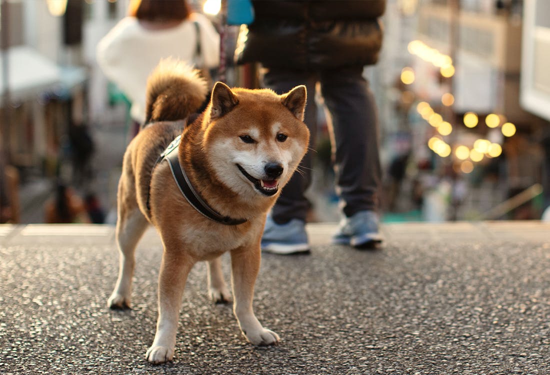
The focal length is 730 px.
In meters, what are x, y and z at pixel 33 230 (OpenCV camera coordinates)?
(-1.41, 0.25, 4.25)

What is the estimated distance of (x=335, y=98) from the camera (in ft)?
12.5

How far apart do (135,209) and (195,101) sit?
494 mm

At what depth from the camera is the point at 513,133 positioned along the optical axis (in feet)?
71.9

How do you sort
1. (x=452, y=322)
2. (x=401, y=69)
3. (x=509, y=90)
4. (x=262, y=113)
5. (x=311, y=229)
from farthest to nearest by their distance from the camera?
(x=401, y=69) > (x=509, y=90) > (x=311, y=229) > (x=452, y=322) > (x=262, y=113)

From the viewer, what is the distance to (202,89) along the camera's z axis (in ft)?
9.64

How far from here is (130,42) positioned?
462cm

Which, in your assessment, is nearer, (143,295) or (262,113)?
(262,113)

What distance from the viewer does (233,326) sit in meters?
2.72

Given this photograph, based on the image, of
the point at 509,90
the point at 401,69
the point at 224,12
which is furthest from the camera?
the point at 401,69

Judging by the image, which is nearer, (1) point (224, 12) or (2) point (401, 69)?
(1) point (224, 12)

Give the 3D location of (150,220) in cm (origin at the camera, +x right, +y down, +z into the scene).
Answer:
(-45, 12, 262)

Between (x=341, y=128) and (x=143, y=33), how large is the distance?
5.23ft

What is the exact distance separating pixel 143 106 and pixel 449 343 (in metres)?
2.76

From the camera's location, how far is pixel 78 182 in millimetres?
19312

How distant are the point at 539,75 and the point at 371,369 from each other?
52.8 feet

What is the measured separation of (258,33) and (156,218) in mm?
1506

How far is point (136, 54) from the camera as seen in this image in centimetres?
465

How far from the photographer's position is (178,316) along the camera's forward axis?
2.49 metres

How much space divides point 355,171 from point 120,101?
2910 centimetres

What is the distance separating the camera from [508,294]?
3084 millimetres

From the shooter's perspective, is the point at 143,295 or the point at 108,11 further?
the point at 108,11

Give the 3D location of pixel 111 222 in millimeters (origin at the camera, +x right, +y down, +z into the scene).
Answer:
(-1614, 348, 7148)
